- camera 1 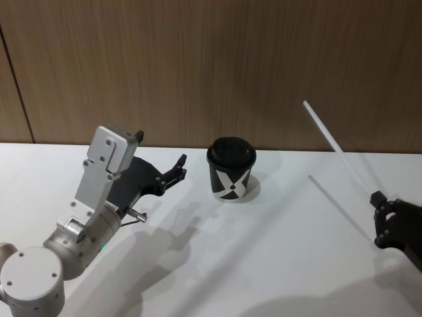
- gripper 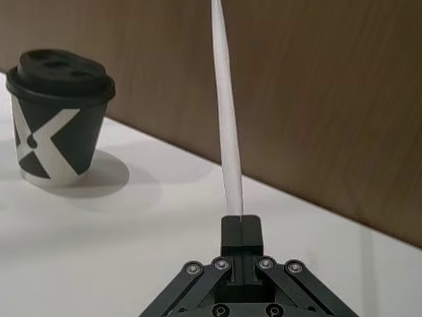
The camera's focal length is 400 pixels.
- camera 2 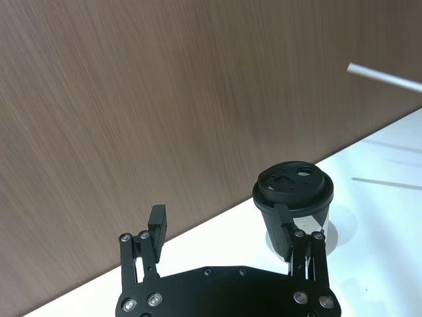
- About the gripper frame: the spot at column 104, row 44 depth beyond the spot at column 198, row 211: 9.6 centimeters
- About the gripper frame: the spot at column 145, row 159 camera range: 45.6 centimeters
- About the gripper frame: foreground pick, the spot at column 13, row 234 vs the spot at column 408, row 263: the spot at column 13, row 234
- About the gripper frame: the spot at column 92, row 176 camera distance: 40.1 centimeters
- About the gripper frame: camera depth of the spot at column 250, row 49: 41.9 centimeters
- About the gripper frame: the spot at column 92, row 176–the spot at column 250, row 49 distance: 21.1 centimeters
